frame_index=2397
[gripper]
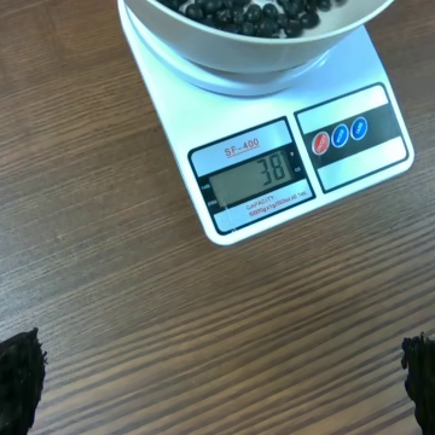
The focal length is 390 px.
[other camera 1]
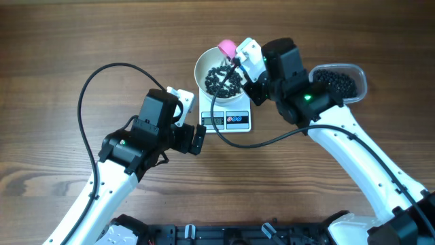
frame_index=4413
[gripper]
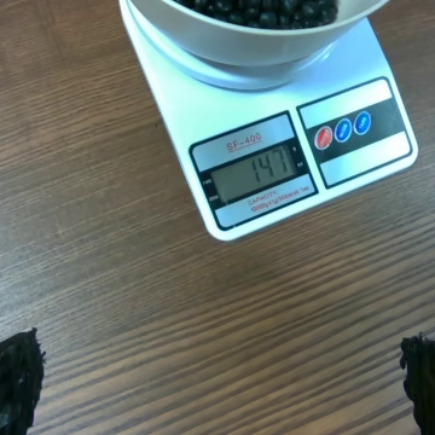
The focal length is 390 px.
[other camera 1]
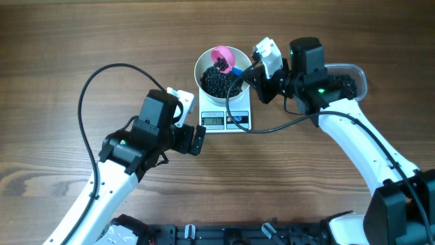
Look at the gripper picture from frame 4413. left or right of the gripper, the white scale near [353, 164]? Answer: right
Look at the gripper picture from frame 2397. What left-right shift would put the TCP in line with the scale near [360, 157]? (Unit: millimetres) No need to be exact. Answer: 83 mm to the right
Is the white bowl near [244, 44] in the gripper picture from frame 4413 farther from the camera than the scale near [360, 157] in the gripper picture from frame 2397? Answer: nope
